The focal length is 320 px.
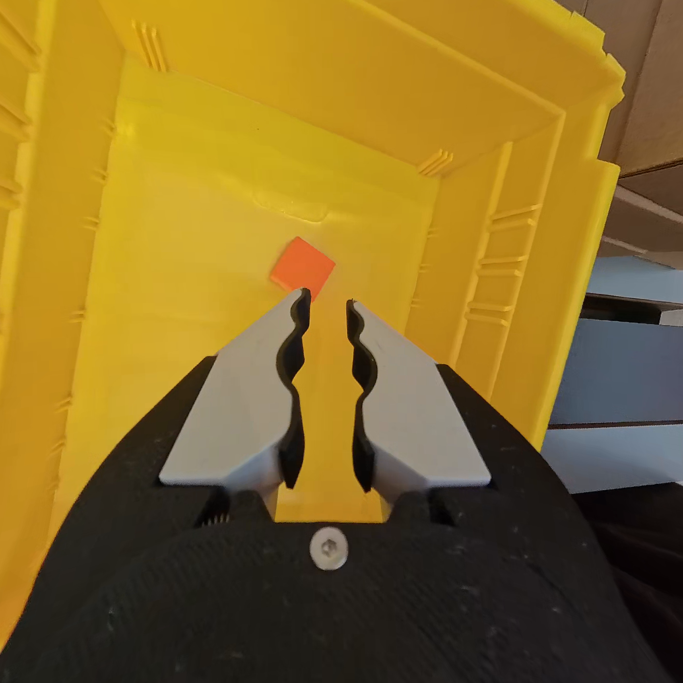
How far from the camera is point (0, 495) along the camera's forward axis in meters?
0.127

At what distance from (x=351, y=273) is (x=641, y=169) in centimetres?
13.8

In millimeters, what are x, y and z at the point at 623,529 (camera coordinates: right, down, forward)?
(240, 159, 285)

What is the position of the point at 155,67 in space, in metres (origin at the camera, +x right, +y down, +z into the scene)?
(-0.091, -0.134, 0.149)

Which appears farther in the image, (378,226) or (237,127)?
(378,226)

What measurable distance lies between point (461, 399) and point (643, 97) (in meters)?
0.160

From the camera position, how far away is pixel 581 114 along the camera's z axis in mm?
130

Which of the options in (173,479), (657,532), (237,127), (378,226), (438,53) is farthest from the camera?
(657,532)

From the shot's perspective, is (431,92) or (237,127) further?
(237,127)

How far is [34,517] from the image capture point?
15.2 centimetres

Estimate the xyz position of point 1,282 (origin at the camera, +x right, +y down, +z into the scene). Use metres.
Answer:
(-0.120, -0.021, 0.109)

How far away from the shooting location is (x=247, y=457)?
68mm

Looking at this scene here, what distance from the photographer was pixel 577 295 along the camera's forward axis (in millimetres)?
126

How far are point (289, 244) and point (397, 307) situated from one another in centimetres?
8.1

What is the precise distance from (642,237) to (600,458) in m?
0.212

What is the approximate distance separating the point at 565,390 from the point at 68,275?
34.8 centimetres

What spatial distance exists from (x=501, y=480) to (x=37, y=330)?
0.175 m

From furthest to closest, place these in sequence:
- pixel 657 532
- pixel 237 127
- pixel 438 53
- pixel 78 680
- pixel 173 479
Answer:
pixel 657 532, pixel 237 127, pixel 438 53, pixel 173 479, pixel 78 680

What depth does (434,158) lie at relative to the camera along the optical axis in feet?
0.600

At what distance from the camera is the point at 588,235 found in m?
0.124

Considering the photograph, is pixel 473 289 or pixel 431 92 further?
pixel 473 289

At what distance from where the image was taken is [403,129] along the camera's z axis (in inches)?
6.45

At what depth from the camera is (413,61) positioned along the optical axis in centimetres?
12.2
